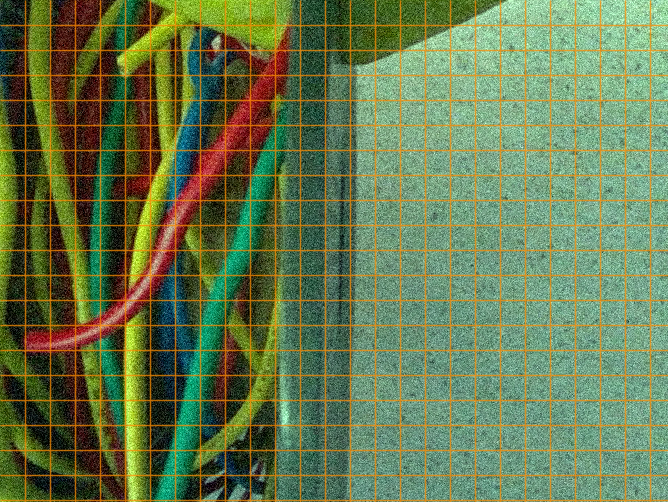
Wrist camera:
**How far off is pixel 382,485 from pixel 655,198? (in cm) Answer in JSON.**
{"estimate_cm": 22.5}

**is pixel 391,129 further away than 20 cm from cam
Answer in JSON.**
{"estimate": true}

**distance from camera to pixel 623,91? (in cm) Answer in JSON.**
{"estimate_cm": 30.5}

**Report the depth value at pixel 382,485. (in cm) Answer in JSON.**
{"estimate_cm": 34.7}

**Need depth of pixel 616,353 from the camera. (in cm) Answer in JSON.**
{"estimate_cm": 30.6}

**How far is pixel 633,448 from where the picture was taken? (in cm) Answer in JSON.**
{"estimate_cm": 30.4}

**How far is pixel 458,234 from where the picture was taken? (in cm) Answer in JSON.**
{"estimate_cm": 33.3}

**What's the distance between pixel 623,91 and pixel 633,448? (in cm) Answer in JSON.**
{"estimate_cm": 19.1}

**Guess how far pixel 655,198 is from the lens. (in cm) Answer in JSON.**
{"estimate_cm": 30.0}

